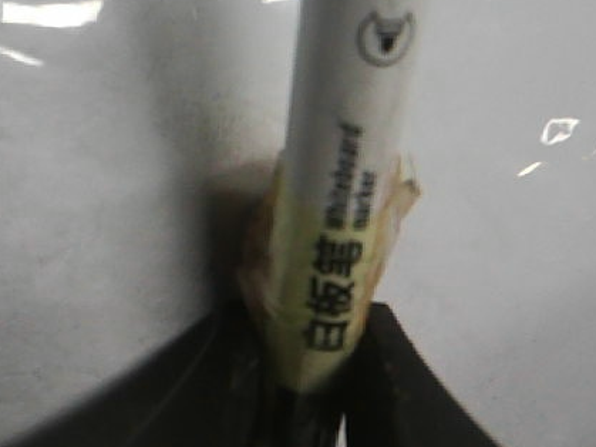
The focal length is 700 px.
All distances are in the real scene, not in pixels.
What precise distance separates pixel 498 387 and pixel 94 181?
4.87 inches

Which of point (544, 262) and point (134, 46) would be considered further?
point (544, 262)

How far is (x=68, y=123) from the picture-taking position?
9.8 centimetres

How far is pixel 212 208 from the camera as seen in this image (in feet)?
0.38

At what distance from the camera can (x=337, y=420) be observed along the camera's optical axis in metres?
0.10

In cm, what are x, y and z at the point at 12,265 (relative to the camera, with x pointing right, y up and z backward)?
(-4.0, -0.6, -10.0)

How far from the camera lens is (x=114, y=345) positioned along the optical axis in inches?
4.50

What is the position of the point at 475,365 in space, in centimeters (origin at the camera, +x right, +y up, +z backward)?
(4.3, -3.4, -17.5)

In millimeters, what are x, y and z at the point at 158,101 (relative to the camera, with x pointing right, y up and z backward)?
(-21, 18, -104)

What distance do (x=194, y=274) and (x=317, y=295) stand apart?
0.117 feet

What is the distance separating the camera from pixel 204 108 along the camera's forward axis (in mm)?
108

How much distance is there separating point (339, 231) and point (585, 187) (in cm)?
12.0

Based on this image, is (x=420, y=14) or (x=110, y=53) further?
(x=110, y=53)

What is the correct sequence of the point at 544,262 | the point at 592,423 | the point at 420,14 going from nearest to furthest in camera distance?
the point at 420,14 < the point at 544,262 < the point at 592,423

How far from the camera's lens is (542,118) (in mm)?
161

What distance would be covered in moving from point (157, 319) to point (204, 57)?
4.3 cm

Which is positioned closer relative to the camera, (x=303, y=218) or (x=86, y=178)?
(x=303, y=218)

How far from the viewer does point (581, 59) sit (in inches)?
6.36

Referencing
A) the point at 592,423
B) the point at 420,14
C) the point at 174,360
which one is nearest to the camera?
the point at 420,14

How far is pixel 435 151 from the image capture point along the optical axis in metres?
0.14

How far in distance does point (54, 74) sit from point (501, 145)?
99 millimetres

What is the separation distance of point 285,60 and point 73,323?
5.3 cm

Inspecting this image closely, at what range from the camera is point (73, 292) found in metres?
0.11
